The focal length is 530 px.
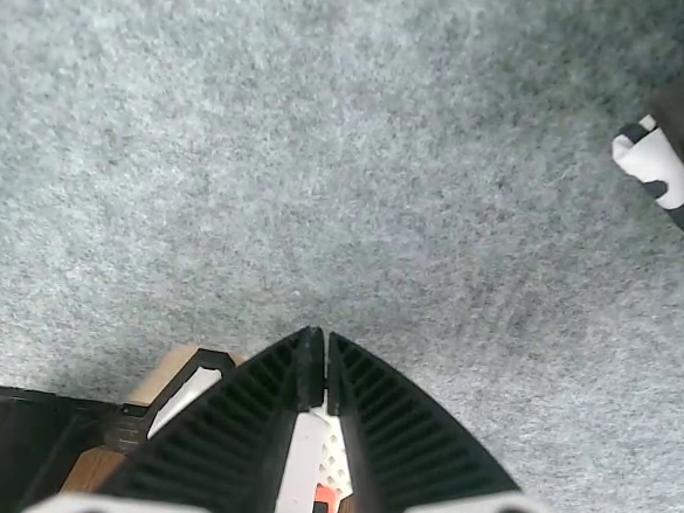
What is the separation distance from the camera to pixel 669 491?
10.31 inches

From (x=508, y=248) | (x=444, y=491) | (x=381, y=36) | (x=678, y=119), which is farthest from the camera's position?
(x=508, y=248)

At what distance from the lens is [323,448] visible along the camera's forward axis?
0.24m

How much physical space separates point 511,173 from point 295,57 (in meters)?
0.08

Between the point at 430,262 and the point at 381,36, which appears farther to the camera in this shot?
the point at 430,262

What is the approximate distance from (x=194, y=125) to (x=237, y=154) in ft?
0.05

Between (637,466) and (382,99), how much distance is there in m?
0.22

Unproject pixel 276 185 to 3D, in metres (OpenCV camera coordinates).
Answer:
(-0.023, -0.025, 0.183)

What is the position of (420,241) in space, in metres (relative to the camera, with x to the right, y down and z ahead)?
(0.028, -0.005, 0.189)

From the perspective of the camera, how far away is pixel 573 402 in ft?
0.75

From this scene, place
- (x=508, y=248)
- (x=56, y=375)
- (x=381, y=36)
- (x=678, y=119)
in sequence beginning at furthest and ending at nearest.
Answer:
(x=56, y=375), (x=508, y=248), (x=381, y=36), (x=678, y=119)

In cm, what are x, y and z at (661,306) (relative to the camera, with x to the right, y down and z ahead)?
(11.7, 1.8, 19.5)

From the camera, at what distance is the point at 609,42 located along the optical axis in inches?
5.66

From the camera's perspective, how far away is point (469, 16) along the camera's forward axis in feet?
0.47

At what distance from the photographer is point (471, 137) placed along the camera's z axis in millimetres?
164

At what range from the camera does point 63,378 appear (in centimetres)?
26.3

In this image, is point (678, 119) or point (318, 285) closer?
point (678, 119)

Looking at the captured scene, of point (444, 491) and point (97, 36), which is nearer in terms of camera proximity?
point (444, 491)

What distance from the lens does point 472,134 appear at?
0.16 meters

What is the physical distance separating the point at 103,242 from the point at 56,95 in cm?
5.8

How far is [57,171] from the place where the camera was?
0.624 ft

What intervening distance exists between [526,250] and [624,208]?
0.109 feet

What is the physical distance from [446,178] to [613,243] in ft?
0.20
